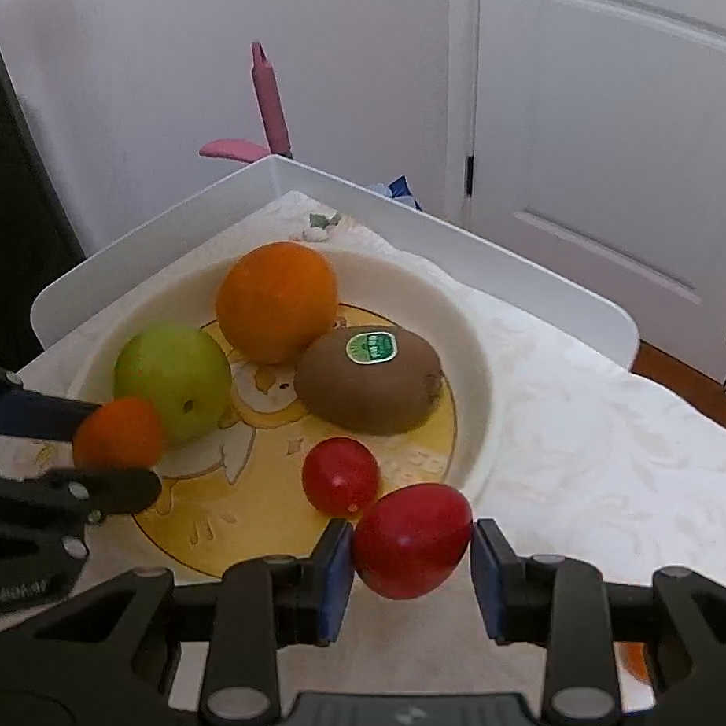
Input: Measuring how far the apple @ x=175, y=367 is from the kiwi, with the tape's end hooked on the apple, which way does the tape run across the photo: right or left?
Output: right
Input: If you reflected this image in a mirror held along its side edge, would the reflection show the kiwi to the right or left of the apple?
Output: left
